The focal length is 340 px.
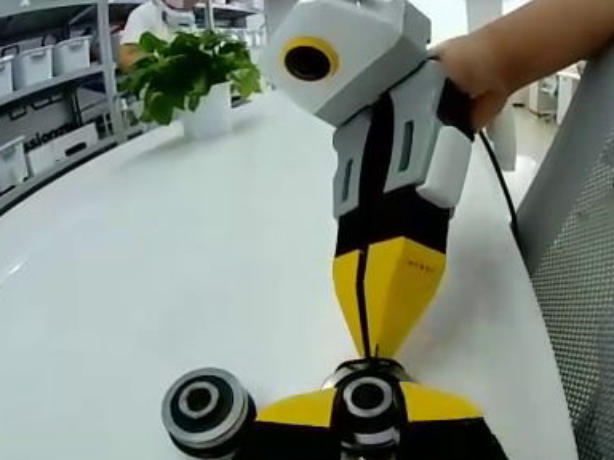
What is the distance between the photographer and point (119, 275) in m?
0.284

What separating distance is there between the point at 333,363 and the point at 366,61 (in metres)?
0.148

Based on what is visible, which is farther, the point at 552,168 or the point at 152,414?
the point at 552,168

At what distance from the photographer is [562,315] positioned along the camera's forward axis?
0.161 metres

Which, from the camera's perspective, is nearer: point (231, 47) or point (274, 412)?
point (274, 412)

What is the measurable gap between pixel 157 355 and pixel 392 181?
6.74 inches

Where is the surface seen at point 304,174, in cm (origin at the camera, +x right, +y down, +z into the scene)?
(-0.4, -6.9, 42.1)

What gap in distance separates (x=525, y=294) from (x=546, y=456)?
10.7 centimetres

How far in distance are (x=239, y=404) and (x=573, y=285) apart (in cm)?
20.1

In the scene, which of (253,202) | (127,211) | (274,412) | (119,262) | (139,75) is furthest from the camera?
(139,75)

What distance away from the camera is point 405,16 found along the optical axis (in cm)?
13.0

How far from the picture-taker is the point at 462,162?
0.123m

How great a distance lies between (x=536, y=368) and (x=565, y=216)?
12.3 centimetres

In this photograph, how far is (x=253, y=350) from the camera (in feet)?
0.590

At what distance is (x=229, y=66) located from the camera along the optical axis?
73.0cm

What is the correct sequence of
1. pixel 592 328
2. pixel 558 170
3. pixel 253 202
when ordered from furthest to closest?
pixel 253 202
pixel 558 170
pixel 592 328

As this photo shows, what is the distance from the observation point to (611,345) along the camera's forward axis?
0.114 metres

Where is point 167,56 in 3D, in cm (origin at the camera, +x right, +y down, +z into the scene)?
(-36.2, -41.0, 69.9)

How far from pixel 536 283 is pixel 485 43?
6.91 inches

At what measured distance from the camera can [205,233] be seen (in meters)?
0.324

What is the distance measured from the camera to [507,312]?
163mm

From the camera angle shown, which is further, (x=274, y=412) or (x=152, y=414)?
(x=152, y=414)

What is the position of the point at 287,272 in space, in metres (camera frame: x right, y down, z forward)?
(-0.015, 0.030, 0.241)
